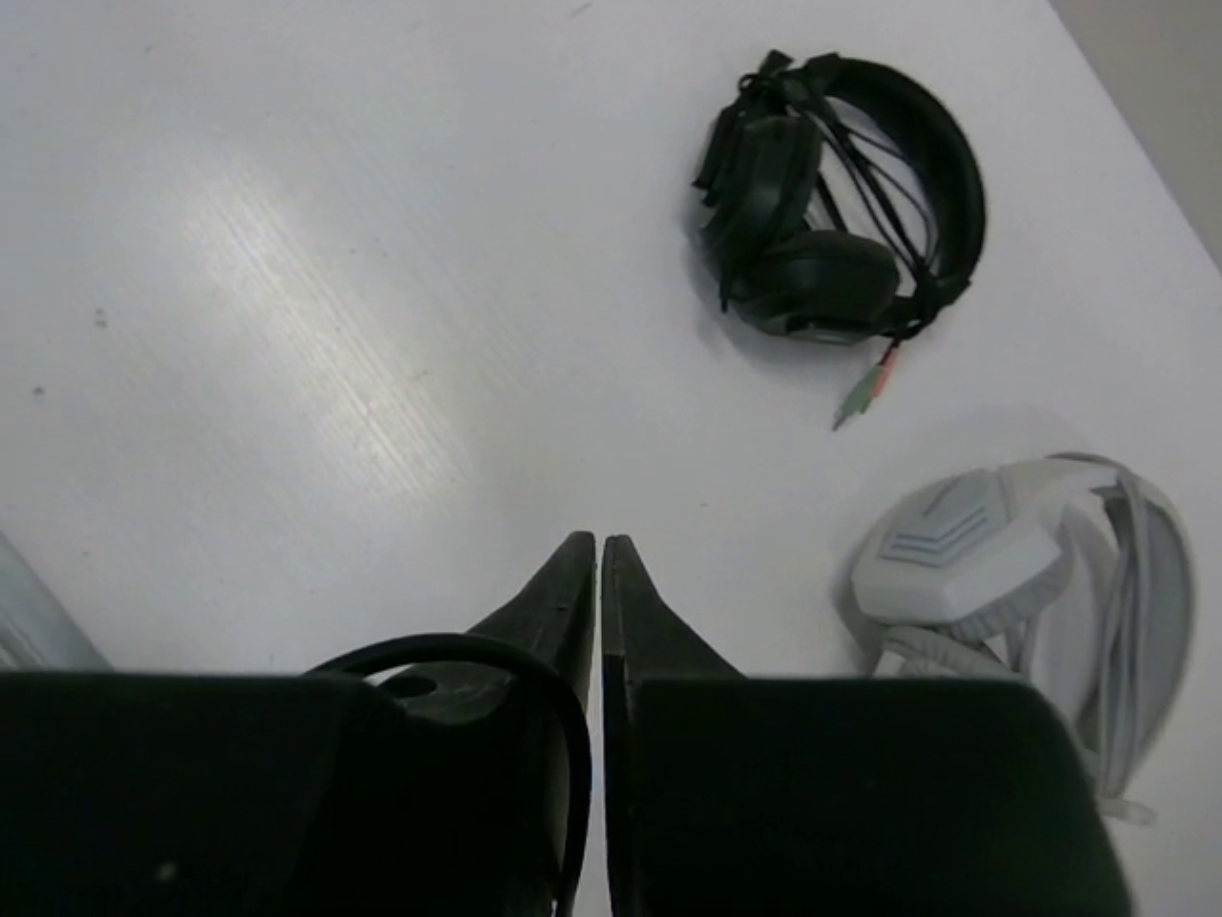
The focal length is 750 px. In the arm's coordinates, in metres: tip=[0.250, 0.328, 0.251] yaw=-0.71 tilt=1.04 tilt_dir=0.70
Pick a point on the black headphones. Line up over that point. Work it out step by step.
Black headphones: pixel (821, 285)
Where the gripper would land: (490, 559)
Error right in the picture ≈ 0.150 m
Error up in the picture ≈ 0.133 m
Picture right, in the arm's axes = (cos(yaw), sin(yaw)) = (cos(-0.71), sin(-0.71)) = (0.758, -0.652)
Picture up, in the arm's axes = (-sin(yaw), cos(yaw)) = (0.652, 0.758)
Move = error right * picture right + error up * picture up = 0.150 * (0.758, -0.652) + 0.133 * (0.652, 0.758) = (0.200, 0.003) m
Goal = tip + move = (0.250, 0.328) + (0.200, 0.003) = (0.450, 0.331) m
Distance to move = sqrt(0.200^2 + 0.003^2) = 0.200 m
Lined up already (within 0.02 m)? 0.200 >= 0.02, so no
